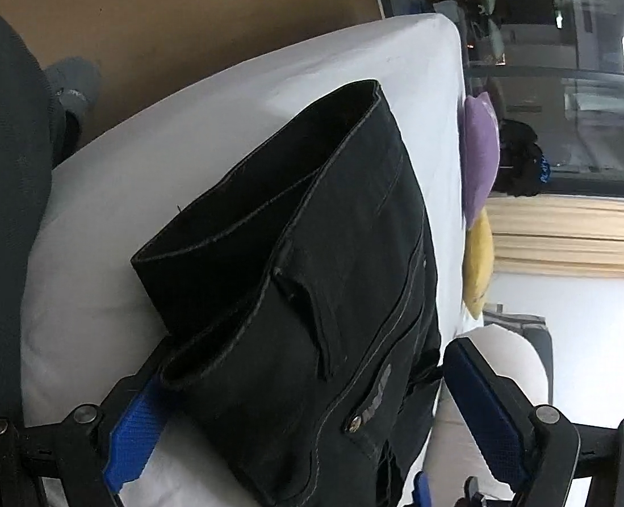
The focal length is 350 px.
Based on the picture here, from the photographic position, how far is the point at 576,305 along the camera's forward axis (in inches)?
111.83

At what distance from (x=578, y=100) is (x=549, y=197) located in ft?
3.452

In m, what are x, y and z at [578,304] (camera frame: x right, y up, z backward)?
(2.722, -0.535, -2.832)

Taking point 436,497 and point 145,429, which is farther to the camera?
point 436,497

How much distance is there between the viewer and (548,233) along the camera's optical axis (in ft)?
9.919

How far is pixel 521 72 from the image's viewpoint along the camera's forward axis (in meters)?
2.508

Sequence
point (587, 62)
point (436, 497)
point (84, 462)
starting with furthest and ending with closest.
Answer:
point (587, 62) > point (436, 497) > point (84, 462)

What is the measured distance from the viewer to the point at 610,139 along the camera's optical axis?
244.2 centimetres

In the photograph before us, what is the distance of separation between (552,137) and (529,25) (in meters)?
1.150

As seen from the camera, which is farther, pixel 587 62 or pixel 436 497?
pixel 587 62

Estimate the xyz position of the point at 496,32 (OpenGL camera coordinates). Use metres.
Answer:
(1.695, 2.039, -2.454)

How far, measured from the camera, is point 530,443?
6.2 centimetres

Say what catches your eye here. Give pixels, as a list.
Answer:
- white bed (112, 197)
- purple cushion (481, 163)
- yellow cushion (476, 271)

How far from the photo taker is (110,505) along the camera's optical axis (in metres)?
0.047

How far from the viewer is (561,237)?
295.4 cm

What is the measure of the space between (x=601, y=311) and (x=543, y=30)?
2779 mm

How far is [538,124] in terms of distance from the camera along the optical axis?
9.153 ft

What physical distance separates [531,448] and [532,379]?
45.20 inches
